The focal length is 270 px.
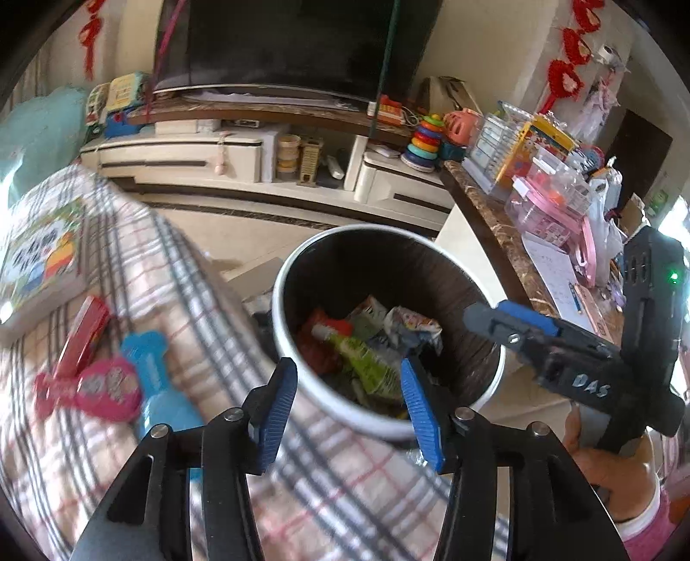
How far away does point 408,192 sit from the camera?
103.7 centimetres

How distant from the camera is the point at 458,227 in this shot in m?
0.780

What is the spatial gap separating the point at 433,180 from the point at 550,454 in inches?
43.49

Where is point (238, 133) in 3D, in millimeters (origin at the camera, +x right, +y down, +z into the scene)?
(-453, -661, 886)

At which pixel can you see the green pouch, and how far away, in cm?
(362, 358), 23.7 cm

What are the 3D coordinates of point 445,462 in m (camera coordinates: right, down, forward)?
(0.026, 0.046, 0.060)

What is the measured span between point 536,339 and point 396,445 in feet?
0.378

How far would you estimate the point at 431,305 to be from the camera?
0.291m

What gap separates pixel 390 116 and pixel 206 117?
71.0 centimetres

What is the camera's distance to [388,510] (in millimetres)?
122

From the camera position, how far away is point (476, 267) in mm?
650

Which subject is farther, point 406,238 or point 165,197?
point 165,197

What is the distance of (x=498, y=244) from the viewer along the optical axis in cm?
51.3

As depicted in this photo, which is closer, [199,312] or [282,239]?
[199,312]

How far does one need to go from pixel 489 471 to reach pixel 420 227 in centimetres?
118.7

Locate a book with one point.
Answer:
(39,255)

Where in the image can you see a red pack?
(86, 327)

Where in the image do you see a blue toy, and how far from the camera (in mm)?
(151, 358), 145 mm

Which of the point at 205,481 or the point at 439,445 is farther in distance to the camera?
the point at 439,445

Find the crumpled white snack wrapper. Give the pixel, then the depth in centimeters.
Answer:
(410, 324), 27.4 centimeters

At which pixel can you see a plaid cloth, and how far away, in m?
[181, 276], 0.197 m

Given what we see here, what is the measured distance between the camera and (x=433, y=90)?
93.6 centimetres

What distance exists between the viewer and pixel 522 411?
703 mm
